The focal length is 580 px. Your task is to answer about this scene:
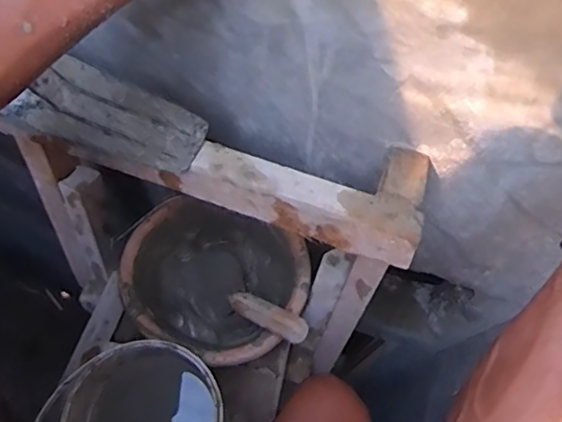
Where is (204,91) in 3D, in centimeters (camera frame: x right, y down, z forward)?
(-8.3, -13.0, 63.0)

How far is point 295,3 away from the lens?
1.463 ft

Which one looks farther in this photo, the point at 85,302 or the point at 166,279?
the point at 85,302

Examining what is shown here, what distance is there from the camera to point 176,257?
0.918 m

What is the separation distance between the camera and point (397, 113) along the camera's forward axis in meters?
0.544

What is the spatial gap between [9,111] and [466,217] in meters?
0.524

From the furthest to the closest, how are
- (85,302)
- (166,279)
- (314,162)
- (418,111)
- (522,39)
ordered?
(85,302), (166,279), (314,162), (418,111), (522,39)

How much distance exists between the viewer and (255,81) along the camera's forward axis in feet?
1.871

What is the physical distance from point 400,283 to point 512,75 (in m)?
0.945

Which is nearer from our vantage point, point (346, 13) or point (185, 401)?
point (346, 13)

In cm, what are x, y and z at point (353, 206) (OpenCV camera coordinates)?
(7.0, -0.4, 56.4)

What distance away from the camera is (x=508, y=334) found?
1.352 ft

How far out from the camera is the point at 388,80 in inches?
19.61

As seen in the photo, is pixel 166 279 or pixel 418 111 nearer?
pixel 418 111

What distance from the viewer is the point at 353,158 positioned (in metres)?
0.656

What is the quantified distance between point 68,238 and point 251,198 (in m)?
0.456

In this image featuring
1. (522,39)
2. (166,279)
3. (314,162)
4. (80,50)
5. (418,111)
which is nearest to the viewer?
(522,39)

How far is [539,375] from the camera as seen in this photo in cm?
38.0

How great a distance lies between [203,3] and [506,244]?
466 millimetres

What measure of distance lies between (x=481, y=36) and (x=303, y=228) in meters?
0.263

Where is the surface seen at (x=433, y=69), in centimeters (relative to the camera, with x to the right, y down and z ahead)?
(12.2, -11.3, 46.2)

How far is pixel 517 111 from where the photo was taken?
1.564 feet

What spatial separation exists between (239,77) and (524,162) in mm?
284
